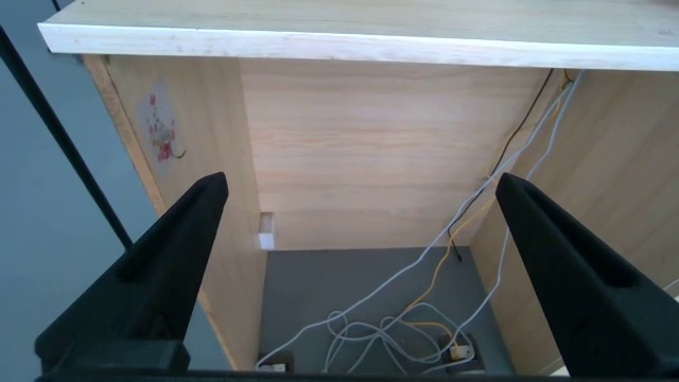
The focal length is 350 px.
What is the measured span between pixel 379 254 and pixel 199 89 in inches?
34.12

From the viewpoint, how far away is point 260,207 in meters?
1.021

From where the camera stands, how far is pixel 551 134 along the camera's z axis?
84.2 cm

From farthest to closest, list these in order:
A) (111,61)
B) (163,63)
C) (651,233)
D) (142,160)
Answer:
(651,233) > (163,63) > (142,160) > (111,61)

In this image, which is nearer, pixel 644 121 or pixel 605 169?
pixel 644 121

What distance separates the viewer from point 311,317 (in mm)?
1051

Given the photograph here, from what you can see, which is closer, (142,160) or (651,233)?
(142,160)

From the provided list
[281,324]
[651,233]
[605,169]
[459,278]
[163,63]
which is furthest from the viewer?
[459,278]

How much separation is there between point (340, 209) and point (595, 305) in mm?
975

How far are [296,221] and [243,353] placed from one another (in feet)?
1.364

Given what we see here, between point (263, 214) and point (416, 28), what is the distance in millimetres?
852

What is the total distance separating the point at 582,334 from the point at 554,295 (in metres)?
0.014

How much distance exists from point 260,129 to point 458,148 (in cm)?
50.2

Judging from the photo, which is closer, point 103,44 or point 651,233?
point 103,44

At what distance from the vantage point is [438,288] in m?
1.140

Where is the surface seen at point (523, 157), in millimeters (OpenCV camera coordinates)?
(477, -115, 940)

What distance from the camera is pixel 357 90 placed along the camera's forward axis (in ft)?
2.556

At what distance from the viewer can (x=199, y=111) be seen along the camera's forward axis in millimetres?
455

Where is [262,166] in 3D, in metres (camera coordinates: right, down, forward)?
(-0.200, -0.089, 0.909)

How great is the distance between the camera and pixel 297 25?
8.97 inches

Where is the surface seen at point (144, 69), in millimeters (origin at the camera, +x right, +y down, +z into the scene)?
(-166, -112, 301)

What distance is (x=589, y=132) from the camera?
74.4cm

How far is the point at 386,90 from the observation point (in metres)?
0.786
